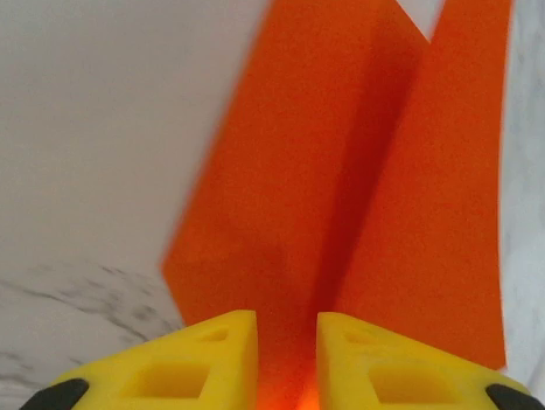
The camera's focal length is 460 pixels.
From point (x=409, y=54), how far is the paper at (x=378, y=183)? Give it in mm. 48 mm
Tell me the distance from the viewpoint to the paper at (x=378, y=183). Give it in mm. 168 mm
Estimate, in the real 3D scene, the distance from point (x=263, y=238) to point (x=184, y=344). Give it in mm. 66 mm
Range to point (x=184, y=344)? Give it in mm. 76 mm
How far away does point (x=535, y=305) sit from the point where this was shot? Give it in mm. 474 mm
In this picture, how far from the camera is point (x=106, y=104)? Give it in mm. 94 mm
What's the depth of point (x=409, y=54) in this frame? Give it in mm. 160 mm
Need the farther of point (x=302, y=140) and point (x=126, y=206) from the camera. Point (x=302, y=140)
